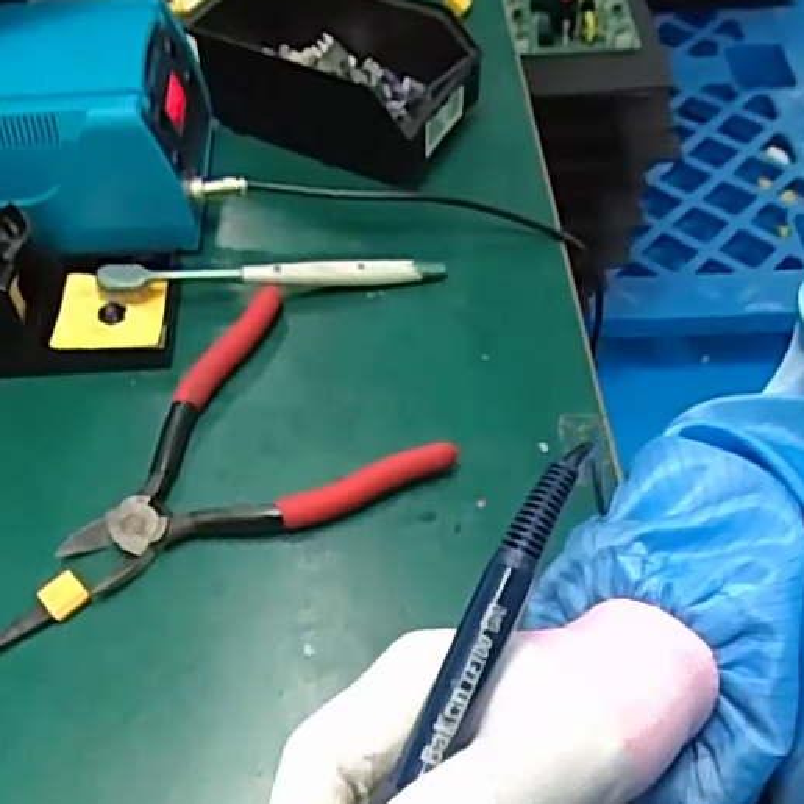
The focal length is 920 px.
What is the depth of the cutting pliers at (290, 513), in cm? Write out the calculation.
Edge pixels: (281, 302), (59, 552)
Actual size parallel to the image plane: about 16.3 cm
Size in the image = sqrt((281 - 59)^2 + (552 - 302)^2) = 334 px
Depth = focal length * actual size / size in the image = 920 * 16.3 / 334 = 44.9 cm
